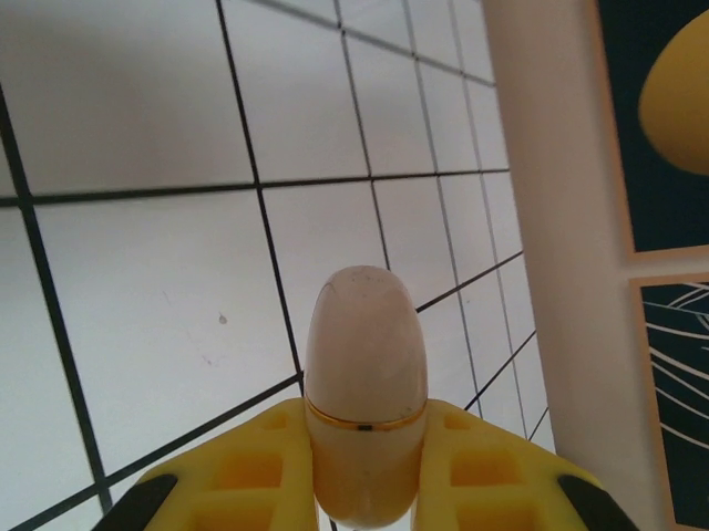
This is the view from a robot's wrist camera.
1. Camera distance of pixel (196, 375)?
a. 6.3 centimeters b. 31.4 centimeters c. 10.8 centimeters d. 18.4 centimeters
d
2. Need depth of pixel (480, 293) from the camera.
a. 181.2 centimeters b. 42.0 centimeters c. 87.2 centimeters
b
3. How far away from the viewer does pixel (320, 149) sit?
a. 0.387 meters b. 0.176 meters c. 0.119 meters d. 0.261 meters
d
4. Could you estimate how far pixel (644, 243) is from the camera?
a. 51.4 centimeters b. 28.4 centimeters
a
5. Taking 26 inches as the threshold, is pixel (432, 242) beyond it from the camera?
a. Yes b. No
b
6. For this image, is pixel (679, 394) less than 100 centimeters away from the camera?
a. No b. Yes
b
